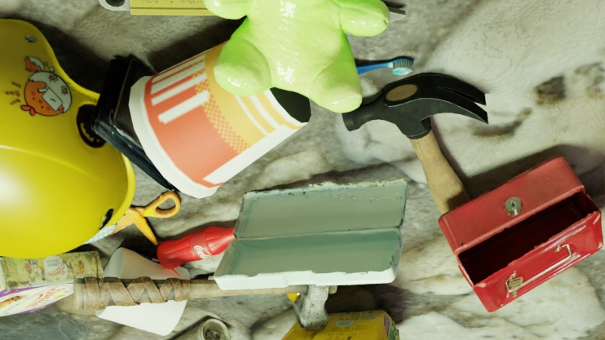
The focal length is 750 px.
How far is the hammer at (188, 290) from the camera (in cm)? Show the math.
Edges: (73, 288), (326, 300)
True span across the view ≈ 30.6 cm
Span in pixels = √((326 - 73)² + (300 - 288)²) = 253 px
Distance = focal length · true span / span in pixels = 750 · 30.6 / 253 = 90.7 cm
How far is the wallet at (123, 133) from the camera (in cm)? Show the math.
Edges: (130, 54), (155, 181)
True span across the view ≈ 12.3 cm
Span in pixels = √((155 - 130)² + (181 - 54)²) = 129 px
Distance = focal length · true span / span in pixels = 750 · 12.3 / 129 = 71.5 cm
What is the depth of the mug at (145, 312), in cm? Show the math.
Edges: (110, 257), (188, 279)
True span across the view ≈ 10.5 cm
Span in pixels = √((188 - 110)² + (279 - 257)²) = 81 px
Distance = focal length · true span / span in pixels = 750 · 10.5 / 81 = 97.2 cm
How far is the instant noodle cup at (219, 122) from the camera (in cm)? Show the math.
Edges: (172, 185), (297, 93)
True span across the view ≈ 14.1 cm
Span in pixels = √((297 - 172)² + (185 - 93)²) = 155 px
Distance = focal length · true span / span in pixels = 750 · 14.1 / 155 = 68.2 cm
